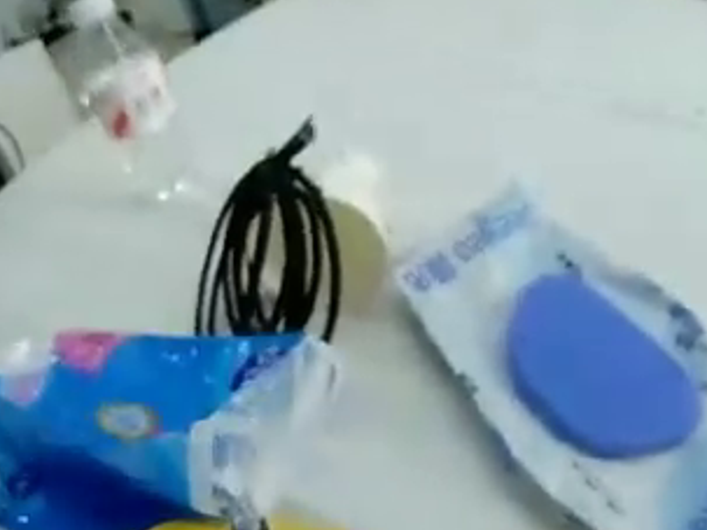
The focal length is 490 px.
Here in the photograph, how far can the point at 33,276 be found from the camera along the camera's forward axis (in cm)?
33.5

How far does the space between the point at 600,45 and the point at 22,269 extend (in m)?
0.648

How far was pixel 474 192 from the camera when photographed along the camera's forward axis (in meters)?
0.319

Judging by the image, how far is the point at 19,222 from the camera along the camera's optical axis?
40.8 cm

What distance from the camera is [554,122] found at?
373 millimetres

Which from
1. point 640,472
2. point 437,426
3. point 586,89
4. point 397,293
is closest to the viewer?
point 640,472

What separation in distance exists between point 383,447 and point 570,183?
220mm

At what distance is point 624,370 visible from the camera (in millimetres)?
195

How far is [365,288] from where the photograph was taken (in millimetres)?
254

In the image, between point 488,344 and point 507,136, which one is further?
point 507,136

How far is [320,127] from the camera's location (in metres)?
0.420

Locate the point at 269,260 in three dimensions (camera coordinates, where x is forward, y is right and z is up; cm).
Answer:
(25.9, -4.4, 0.3)

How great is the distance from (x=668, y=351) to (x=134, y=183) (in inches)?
16.75

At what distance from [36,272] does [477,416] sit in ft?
1.119

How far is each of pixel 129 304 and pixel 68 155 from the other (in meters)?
0.325

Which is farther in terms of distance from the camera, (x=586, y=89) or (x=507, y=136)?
(x=586, y=89)

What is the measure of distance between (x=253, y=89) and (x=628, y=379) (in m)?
0.468

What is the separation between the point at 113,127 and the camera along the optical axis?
1.067 feet

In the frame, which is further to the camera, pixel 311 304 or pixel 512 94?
pixel 512 94

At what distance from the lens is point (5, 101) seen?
1.530 meters

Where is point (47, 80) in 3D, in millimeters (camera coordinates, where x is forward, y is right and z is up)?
(1642, -1200, 791)

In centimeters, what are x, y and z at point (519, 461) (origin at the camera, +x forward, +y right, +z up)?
(17.1, 6.6, -7.2)

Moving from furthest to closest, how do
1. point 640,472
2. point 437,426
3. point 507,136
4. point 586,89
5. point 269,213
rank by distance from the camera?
point 586,89, point 507,136, point 269,213, point 437,426, point 640,472
